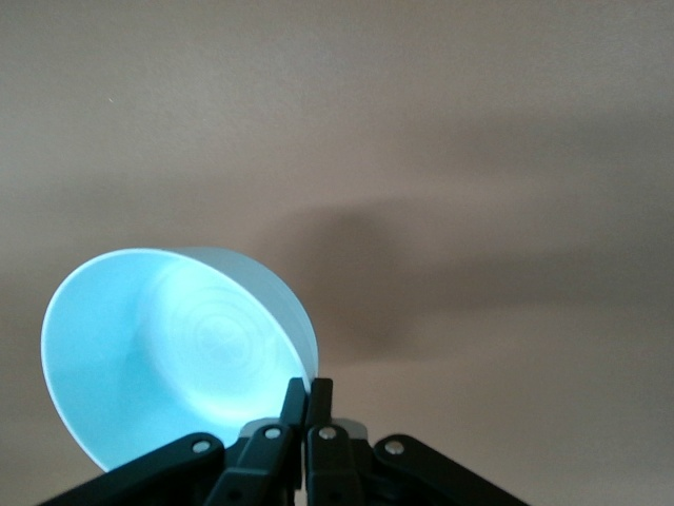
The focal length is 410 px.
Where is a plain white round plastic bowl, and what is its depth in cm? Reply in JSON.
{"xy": [170, 345], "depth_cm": 20.1}
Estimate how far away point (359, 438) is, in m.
0.127
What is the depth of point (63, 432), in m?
0.382
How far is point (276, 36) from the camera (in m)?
0.250
